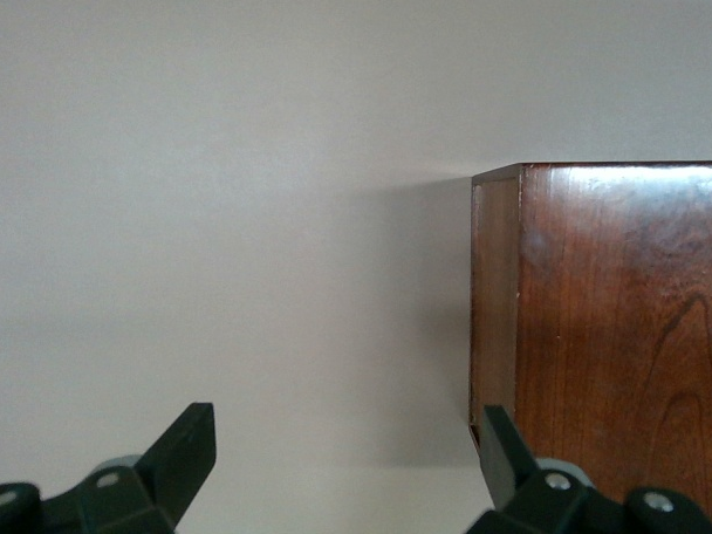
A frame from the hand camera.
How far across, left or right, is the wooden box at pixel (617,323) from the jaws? right 22.3 centimetres
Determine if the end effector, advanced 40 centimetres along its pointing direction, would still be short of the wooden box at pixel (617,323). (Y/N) N
